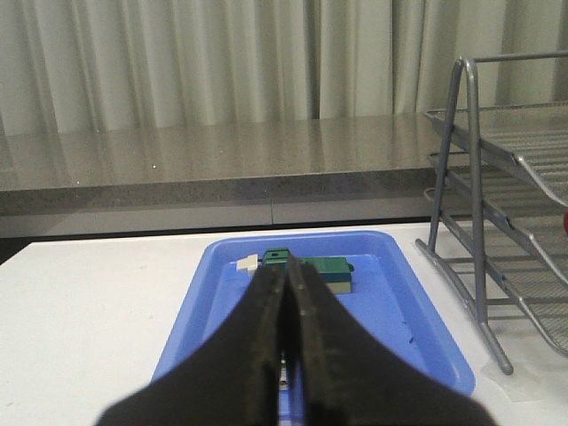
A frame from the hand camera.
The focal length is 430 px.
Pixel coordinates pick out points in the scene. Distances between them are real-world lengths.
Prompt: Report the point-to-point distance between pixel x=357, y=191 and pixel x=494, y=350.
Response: Roughly 35.3 cm.

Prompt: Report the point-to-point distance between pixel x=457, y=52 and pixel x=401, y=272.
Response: Roughly 92.7 cm.

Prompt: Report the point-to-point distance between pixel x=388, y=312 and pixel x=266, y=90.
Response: Roughly 86.5 cm.

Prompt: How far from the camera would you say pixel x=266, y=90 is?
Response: Pixel x=266, y=90 sits about 122.2 cm away.

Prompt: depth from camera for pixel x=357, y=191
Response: Roughly 71.8 cm from the viewpoint.

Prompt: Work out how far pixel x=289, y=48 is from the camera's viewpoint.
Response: Estimated at 119.5 cm.

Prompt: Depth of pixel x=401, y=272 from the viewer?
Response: Around 51.5 cm.

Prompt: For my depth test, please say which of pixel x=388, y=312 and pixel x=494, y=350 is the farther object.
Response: The farther one is pixel x=388, y=312.

